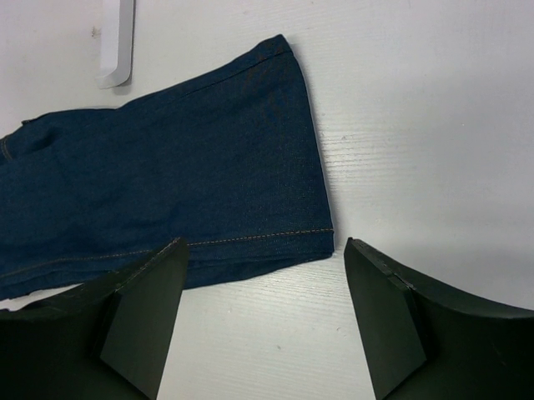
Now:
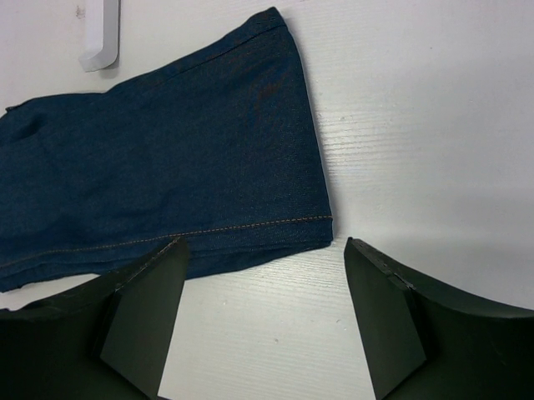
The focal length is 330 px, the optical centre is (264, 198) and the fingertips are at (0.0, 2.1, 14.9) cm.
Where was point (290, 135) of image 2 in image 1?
[295, 153]
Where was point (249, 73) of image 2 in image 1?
[256, 94]
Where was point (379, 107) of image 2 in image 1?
[377, 128]
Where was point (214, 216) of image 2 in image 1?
[222, 227]
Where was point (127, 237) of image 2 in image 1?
[136, 246]
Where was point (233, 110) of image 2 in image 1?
[240, 128]
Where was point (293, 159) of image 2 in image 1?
[297, 175]
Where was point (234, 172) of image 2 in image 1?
[241, 187]
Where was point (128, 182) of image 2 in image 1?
[138, 194]
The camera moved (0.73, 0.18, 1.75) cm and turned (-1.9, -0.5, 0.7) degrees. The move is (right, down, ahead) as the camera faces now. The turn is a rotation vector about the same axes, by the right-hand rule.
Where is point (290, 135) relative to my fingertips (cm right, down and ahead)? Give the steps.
Same point in image 1: (295, 153)
Lens distortion: small
With the camera's turn undone = (295, 153) rotated by (1.9, 0.5, -0.7) degrees = (297, 141)
Disparity in x = 297 - 290 = 7 px, too small to triangulate
Estimated depth ≈ 27.6 cm
Right of the camera = (x - centre x) · depth / focal length = (290 - 264) · 27.6 / 330 = 2.2 cm
Down from the camera = (y - centre y) · depth / focal length = (135 - 198) · 27.6 / 330 = -5.3 cm
Offset = (right, down, depth) - fingertips = (2.2, -5.3, 27.6) - (0.0, 2.1, 14.9) = (2.2, -7.4, 12.7) cm
Would the fingertips close on that exact spot? no
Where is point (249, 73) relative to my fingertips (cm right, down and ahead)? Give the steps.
Same point in image 1: (256, 94)
Lens distortion: small
With the camera's turn undone = (256, 94) rotated by (1.9, 0.5, -0.7) degrees = (257, 82)
Disparity in y = 82 - 73 = 9 px, too small to triangulate
Estimated depth ≈ 29.2 cm
Right of the camera = (x - centre x) · depth / focal length = (249 - 264) · 29.2 / 330 = -1.3 cm
Down from the camera = (y - centre y) · depth / focal length = (73 - 198) · 29.2 / 330 = -11.1 cm
Offset = (right, down, depth) - fingertips = (-1.3, -11.1, 29.2) - (0.0, 2.1, 14.9) = (-1.3, -13.2, 14.3) cm
Would the fingertips close on that exact spot? no
